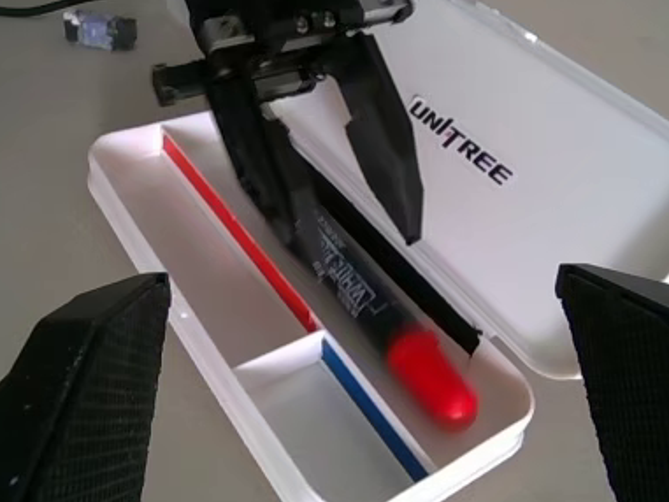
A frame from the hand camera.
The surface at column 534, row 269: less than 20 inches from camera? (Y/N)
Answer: Y
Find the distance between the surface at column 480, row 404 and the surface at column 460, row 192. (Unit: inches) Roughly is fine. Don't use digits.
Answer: three inches
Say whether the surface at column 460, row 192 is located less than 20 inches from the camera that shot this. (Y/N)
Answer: Y
